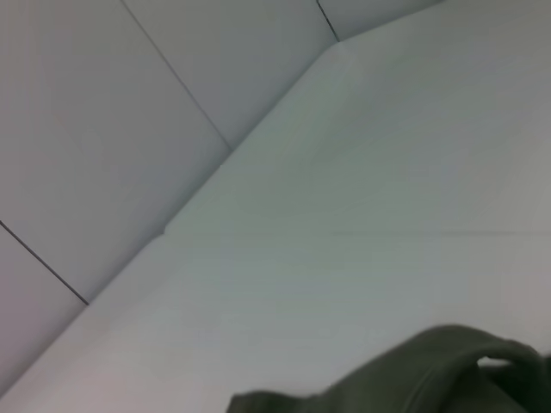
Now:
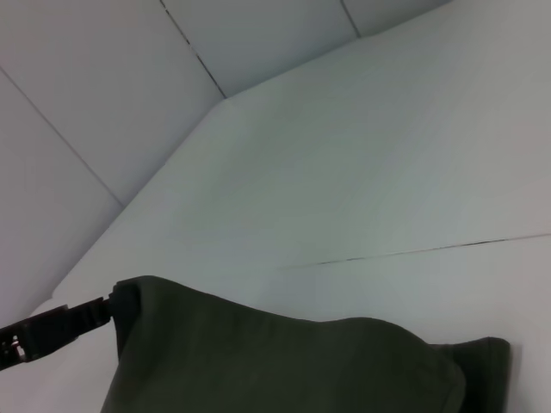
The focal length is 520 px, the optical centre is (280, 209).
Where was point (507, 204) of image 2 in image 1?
out of view
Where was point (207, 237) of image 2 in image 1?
[322, 191]
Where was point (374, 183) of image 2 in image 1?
[520, 149]
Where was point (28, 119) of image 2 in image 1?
[149, 56]
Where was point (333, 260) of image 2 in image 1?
[470, 231]
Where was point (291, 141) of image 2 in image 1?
[416, 93]
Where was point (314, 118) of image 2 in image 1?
[444, 68]
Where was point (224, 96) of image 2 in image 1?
[337, 39]
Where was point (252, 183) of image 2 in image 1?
[371, 137]
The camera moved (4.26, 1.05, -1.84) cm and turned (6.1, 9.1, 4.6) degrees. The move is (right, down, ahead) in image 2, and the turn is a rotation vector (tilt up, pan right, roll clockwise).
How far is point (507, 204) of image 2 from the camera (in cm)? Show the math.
In image 1: out of view, so can't triangulate
Depth by eye ≈ 40.8 cm
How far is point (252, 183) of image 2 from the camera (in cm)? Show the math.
In image 1: (371, 137)
Lens distortion: small
Without the rotation = (371, 137) rotated by (-6.1, -9.1, -4.6) degrees = (283, 190)
Disparity in x = 283 - 252 = 31 px
Pixels from centre = 283 - 280 = 3 px
Depth = (focal length * move right - pixels from centre * move ahead) / disparity = (520 * 4.26 - 3 * (-1.84)) / 31 = (2215.2 - (-5.52)) / 31 = 2220.72 / 31 = 71.6 cm
